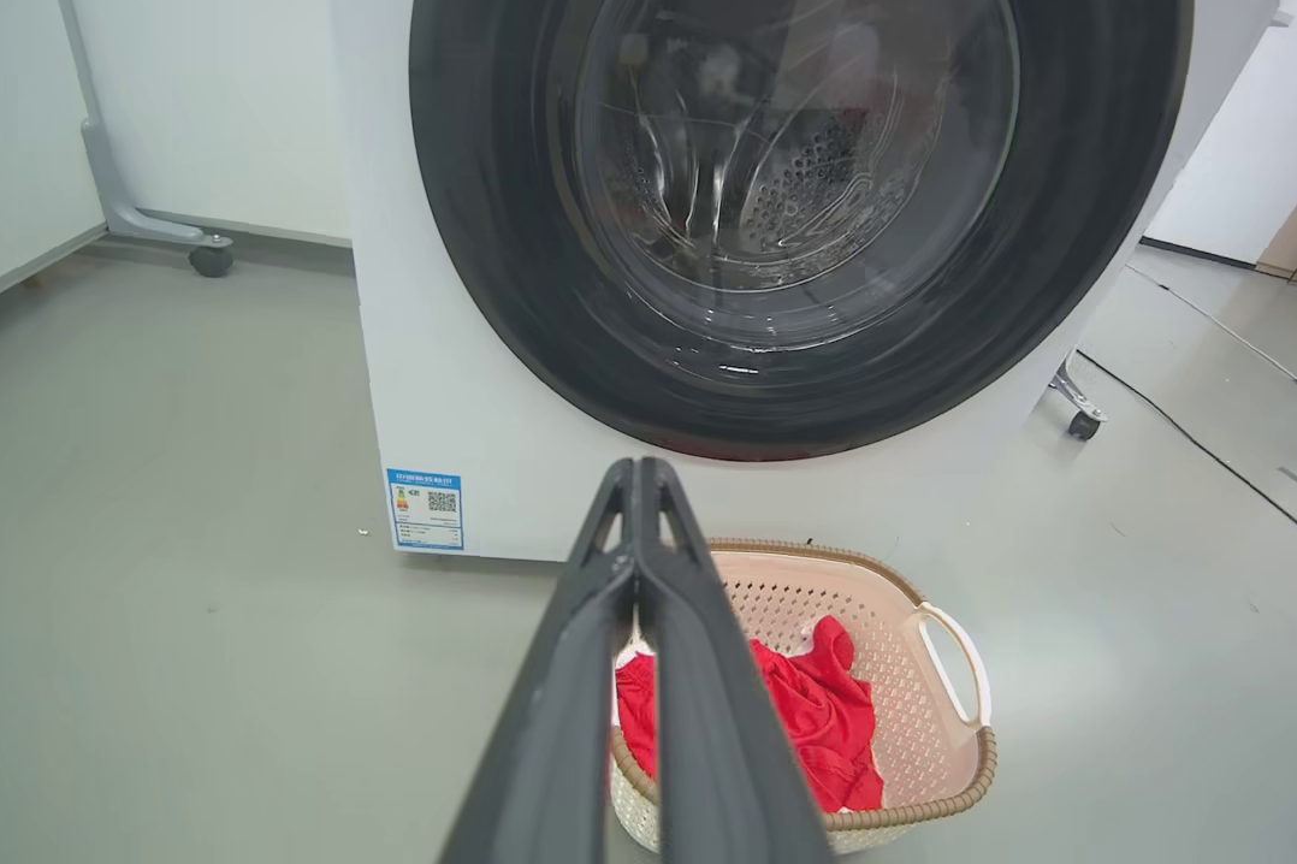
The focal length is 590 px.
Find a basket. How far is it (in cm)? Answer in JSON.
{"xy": [792, 583], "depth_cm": 56.9}
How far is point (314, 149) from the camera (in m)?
1.103
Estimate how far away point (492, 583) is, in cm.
66.7
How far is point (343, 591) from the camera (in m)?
0.619
